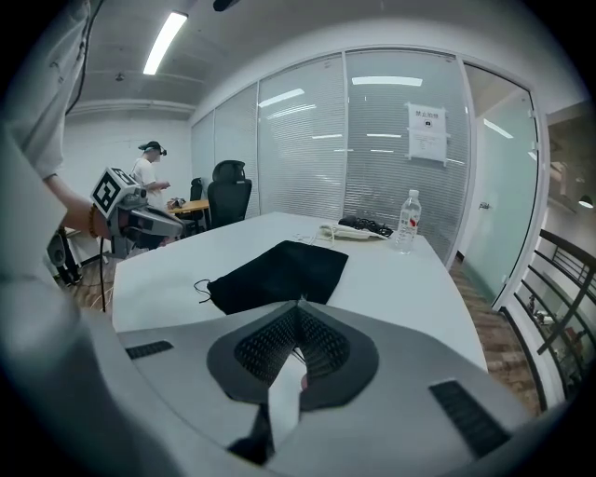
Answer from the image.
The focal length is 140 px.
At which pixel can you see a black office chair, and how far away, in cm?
column 229, row 200, 99.4 centimetres
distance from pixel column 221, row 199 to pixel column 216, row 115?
210.9 centimetres
